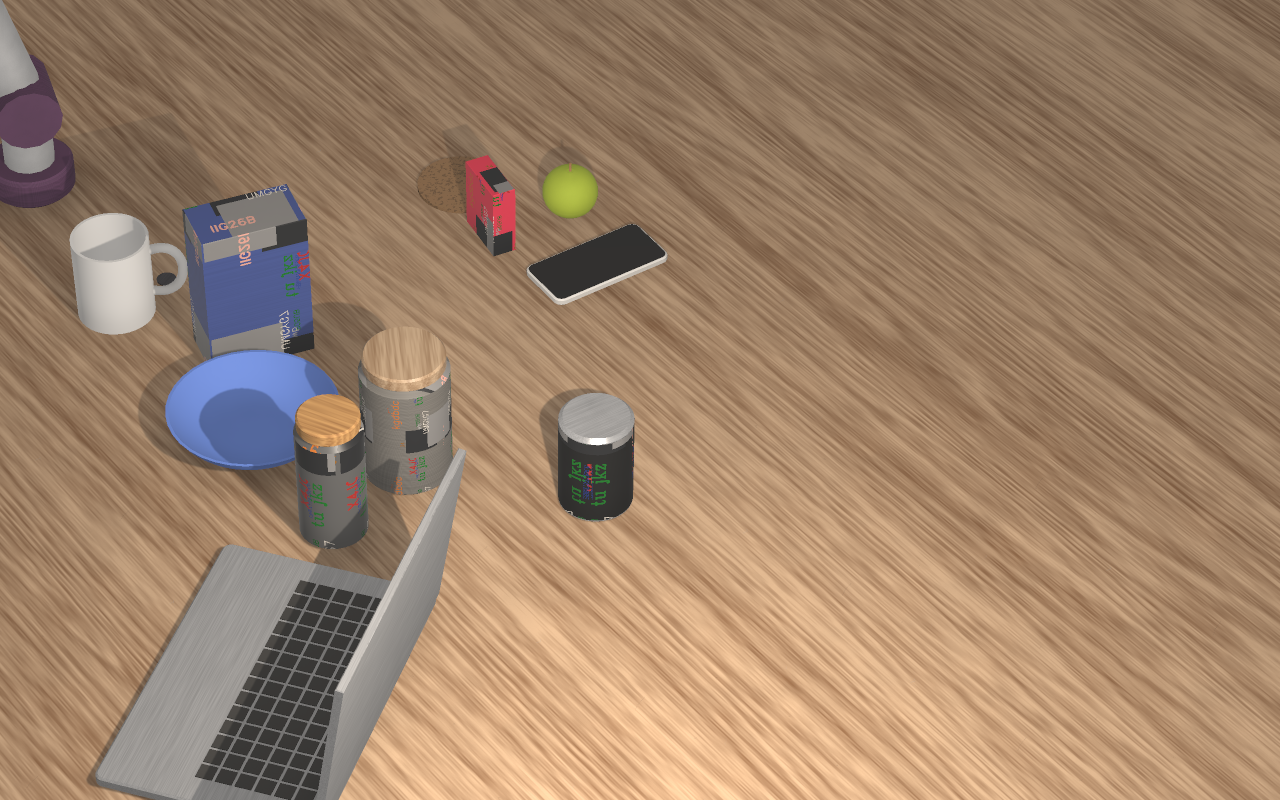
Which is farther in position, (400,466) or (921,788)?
(400,466)

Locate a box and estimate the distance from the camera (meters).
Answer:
(249,274), 3.509 meters

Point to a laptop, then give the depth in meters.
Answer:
(279,673), 3.247 meters

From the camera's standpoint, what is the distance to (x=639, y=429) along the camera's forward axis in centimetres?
352.5

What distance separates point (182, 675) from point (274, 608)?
11.8 centimetres

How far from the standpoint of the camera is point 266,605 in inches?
130.48

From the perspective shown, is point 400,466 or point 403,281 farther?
point 403,281

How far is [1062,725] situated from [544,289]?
0.78 metres

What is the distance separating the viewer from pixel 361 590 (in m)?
3.33

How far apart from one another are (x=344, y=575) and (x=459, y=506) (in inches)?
6.02

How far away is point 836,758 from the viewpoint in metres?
3.20

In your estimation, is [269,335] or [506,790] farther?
[269,335]

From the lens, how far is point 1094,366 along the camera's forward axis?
11.839 feet

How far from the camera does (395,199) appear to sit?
3.79 metres

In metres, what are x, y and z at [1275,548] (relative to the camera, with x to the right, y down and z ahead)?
(0.620, 0.145, 3.412)

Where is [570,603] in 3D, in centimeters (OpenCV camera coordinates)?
(-6.6, 19.4, 334.0)

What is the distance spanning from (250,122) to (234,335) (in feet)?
1.37

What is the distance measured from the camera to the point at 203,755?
10.403 feet

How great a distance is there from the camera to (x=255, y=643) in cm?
327.7
